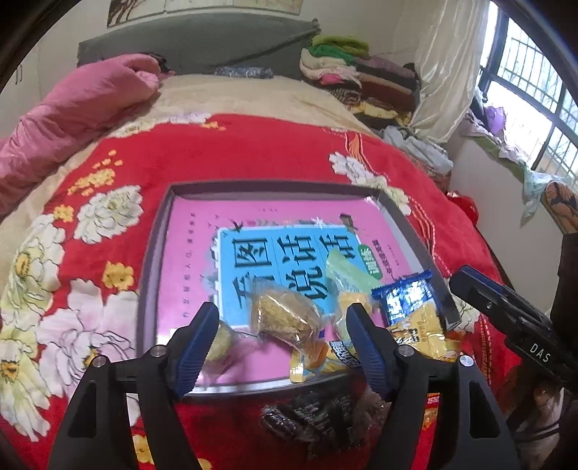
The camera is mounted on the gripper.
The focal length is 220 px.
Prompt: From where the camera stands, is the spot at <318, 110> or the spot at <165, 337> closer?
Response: spot at <165, 337>

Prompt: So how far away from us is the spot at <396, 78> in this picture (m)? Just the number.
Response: 1.226

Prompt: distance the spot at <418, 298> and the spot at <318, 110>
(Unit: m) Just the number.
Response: 0.790

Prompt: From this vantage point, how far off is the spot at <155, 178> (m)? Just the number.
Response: 0.283

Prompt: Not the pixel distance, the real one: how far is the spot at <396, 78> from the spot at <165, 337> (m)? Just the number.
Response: 2.031

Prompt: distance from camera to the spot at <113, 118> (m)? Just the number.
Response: 0.463

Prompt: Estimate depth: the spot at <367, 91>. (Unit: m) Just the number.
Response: 1.288

